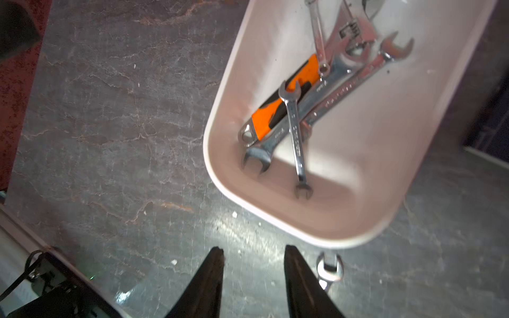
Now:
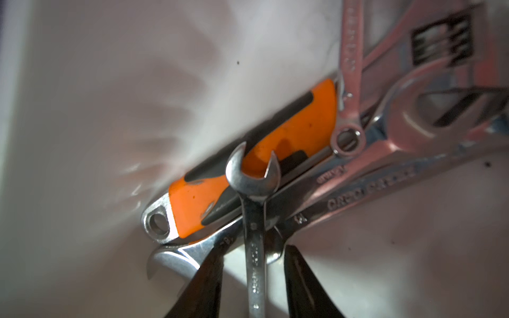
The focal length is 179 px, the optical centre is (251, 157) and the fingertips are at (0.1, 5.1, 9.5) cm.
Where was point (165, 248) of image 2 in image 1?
[251, 147]
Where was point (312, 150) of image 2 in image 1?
[312, 81]
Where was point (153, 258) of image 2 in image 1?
[245, 152]
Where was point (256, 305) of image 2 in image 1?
[300, 165]
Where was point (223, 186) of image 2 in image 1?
[277, 105]
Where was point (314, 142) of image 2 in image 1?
[312, 76]
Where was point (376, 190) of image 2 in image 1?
[344, 91]
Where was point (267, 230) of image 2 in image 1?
[299, 121]
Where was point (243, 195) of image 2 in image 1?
[287, 100]
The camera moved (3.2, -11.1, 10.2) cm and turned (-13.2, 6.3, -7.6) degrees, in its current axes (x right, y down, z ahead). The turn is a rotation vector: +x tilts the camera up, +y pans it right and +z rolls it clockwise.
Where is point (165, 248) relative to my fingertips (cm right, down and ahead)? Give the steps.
Same point in image 1: (251, 147)
Lens distortion: small
With the camera's turn undone = (251, 147) rotated by (13.2, -6.3, 7.6) degrees = (235, 103)
Disparity in y = 103 − 248 = -145 px
Pixels from centre = 103 − 157 = -54 px
Depth = (focal length × move down − pixels from centre × move ahead) ÷ disparity = (179 × (-11.1) − (-54) × 10.2) ÷ (-145) = (-1986.9 − (-550.8)) ÷ (-145) = -1436.1 ÷ (-145) = 9.9 cm
Right of the camera ≈ -4.8 cm
Down from the camera ≈ 4.7 cm
From the fingertips = (right, down, depth) − fingertips = (-4.8, 4.7, 9.9) − (0.1, 5.1, 9.5) = (-4.9, -0.4, 0.4) cm
Between the fingers? maybe
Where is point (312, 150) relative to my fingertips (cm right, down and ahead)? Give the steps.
Same point in image 1: (312, 81)
Lens distortion: small, but non-square pixels can throw off triangulation
Estimated depth ≈ 7.9 cm
Right of the camera = (x − centre x) × depth ÷ focal length = (312 − 251) × 7.9 ÷ 179 = 2.7 cm
Down from the camera = (y − centre y) × depth ÷ focal length = (150 − 157) × 7.9 ÷ 179 = -0.3 cm
From the fingertips = (right, down, depth) − fingertips = (2.7, -0.3, 7.9) − (0.1, 5.1, 9.5) = (2.6, -5.4, -1.6) cm
Between the fingers? no
